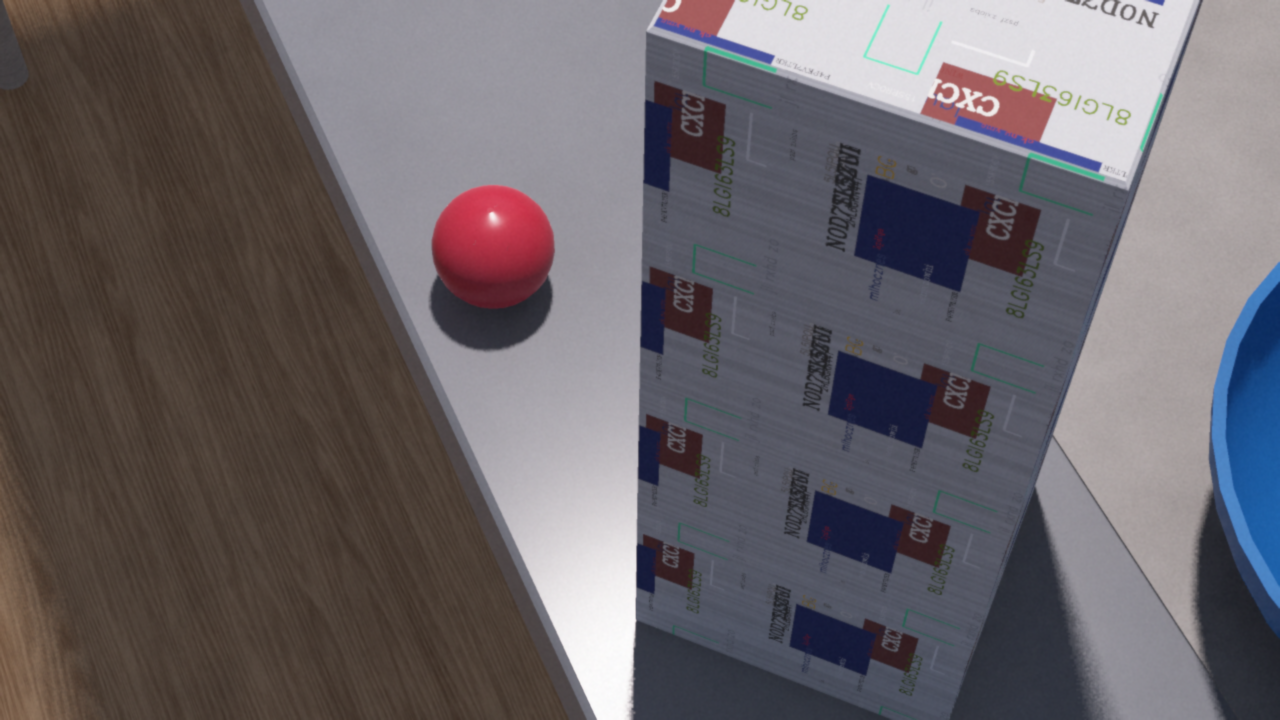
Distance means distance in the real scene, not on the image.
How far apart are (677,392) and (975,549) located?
6.5 cm

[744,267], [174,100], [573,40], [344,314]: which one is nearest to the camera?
[744,267]

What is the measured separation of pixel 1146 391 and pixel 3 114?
132.8 centimetres

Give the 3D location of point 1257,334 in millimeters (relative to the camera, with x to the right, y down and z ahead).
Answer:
(145, -6, 503)

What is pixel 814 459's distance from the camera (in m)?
0.41

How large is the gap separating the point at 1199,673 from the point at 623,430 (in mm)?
148

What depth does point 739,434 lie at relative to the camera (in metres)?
0.41

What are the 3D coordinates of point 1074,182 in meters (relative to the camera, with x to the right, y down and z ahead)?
(0.064, -0.026, 0.314)

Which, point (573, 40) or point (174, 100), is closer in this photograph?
point (573, 40)

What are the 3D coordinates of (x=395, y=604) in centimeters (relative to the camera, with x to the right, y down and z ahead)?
(-16.7, 16.7, 146.7)

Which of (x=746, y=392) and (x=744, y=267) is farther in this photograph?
(x=746, y=392)

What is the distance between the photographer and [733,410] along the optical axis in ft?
1.33

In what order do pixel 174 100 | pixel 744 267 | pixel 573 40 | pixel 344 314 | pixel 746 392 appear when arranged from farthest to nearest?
pixel 174 100, pixel 344 314, pixel 573 40, pixel 746 392, pixel 744 267

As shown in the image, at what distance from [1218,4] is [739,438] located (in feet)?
0.87

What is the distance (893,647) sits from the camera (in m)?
0.46

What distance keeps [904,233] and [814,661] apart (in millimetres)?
166

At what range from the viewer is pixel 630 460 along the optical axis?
52.6cm

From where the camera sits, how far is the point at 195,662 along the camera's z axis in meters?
1.44

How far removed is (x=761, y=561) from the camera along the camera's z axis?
1.483ft

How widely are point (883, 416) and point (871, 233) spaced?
0.05 meters

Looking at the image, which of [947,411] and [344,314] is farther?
[344,314]

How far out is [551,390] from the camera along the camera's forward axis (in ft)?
1.76

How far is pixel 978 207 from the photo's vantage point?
0.33 metres
